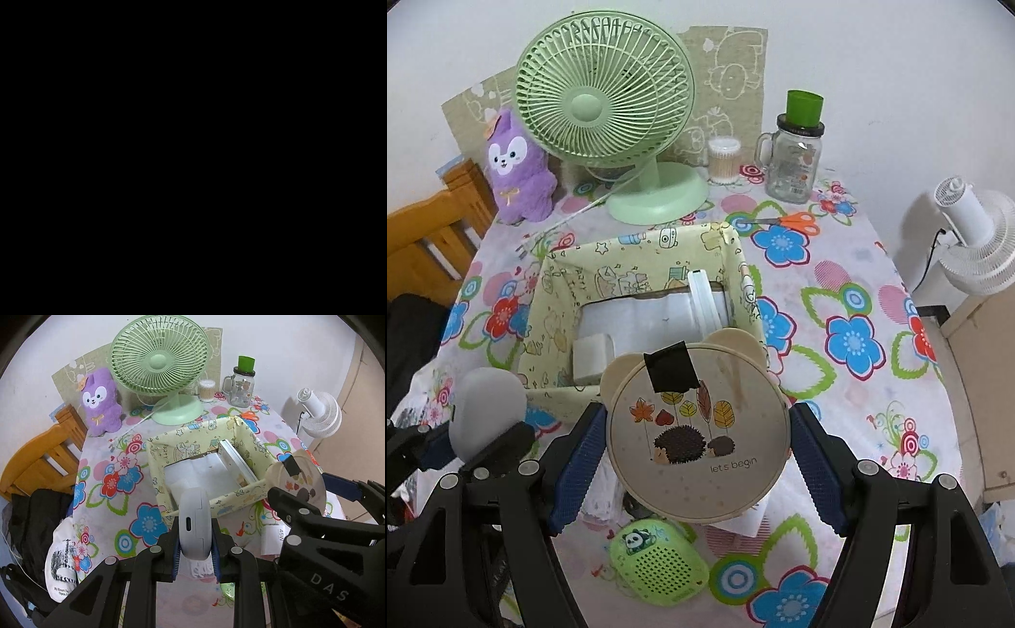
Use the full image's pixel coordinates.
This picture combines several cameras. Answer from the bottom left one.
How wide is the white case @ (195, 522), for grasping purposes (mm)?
20 mm
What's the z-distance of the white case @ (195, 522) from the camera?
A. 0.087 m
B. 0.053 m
A
